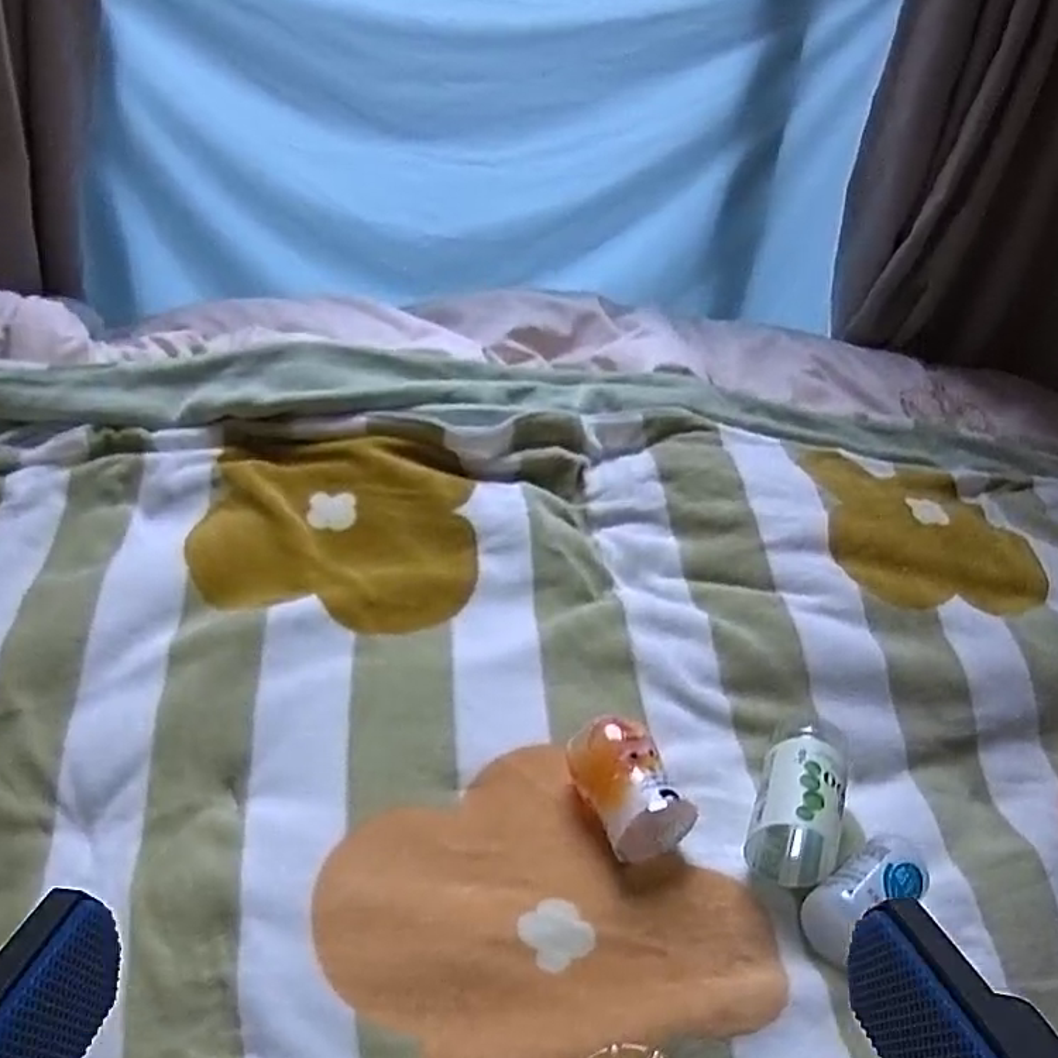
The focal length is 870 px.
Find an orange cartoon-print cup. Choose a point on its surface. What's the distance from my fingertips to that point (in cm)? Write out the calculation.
Where the fingertips would meet: pixel (485, 887), depth ~ 13.1 cm
Orange cartoon-print cup: pixel (615, 762), depth ~ 54.1 cm
Ahead = object depth - fingertip depth = 54.1 - 13.1 = 41.0 cm
Right of the fingertips ~ 8.1 cm
Down from the fingertips ~ 2.9 cm
Distance = sqrt(ahead**2 + right**2 + down**2) = sqrt(41.0**2 + 8.1**2 + 2.9**2) = 41.9 cm
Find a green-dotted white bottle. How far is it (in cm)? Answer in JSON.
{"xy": [804, 780], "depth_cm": 52.9}
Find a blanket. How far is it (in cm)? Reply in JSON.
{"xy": [247, 641], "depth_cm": 63.1}
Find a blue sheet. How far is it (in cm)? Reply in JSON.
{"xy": [373, 81], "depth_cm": 93.9}
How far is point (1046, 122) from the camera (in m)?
0.796
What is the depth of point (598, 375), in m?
0.854
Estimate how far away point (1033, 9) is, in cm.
65.5
